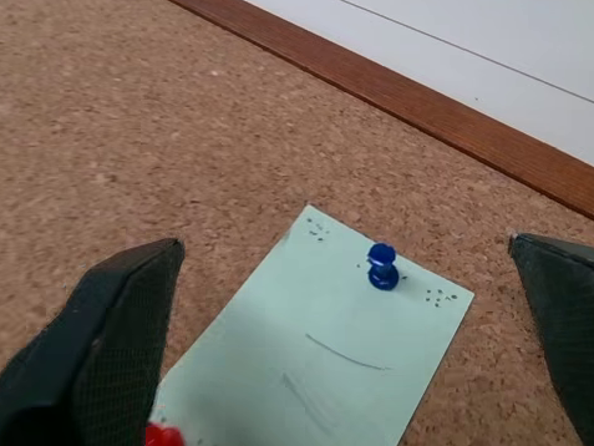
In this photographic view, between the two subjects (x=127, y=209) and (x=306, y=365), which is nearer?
(x=306, y=365)

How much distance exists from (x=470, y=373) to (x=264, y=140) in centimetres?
9.0

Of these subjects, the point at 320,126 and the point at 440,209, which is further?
the point at 320,126

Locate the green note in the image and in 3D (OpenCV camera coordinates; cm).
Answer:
[324, 378], at (0.6, 3.5, 11.2)

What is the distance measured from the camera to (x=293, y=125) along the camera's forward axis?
16.0 centimetres

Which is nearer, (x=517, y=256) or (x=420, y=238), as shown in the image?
(x=517, y=256)

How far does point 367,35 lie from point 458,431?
0.152 meters

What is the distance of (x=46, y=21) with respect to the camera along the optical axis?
19.7 centimetres

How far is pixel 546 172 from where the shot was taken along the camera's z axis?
0.470 feet

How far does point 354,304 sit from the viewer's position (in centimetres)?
12.2

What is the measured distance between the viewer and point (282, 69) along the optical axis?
0.579ft

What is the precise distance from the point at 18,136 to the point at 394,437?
145 mm

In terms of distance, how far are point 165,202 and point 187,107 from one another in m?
0.041

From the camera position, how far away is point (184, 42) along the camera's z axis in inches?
7.37

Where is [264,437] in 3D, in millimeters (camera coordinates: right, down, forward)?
(-7, 46, 105)

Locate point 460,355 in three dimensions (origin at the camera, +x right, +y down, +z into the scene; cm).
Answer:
(3.8, 3.1, 11.4)

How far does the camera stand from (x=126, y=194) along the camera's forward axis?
14.4 cm

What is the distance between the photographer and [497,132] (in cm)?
15.3
